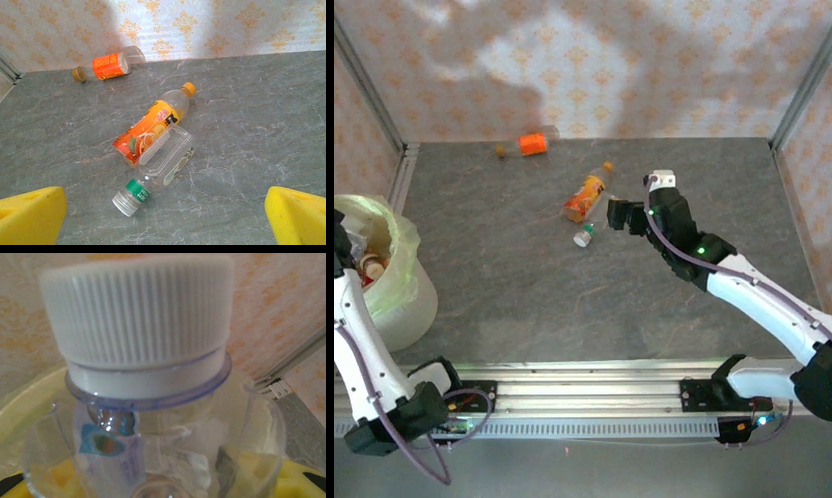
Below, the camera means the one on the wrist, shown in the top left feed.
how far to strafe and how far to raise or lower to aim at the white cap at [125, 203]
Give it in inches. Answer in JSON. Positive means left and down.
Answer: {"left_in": 2.4, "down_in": 6.8}
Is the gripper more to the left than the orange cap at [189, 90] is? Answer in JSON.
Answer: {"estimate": true}
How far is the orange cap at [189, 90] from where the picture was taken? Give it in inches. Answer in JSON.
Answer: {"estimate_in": 16.3}
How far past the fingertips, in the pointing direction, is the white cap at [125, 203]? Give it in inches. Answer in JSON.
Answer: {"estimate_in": 5.8}
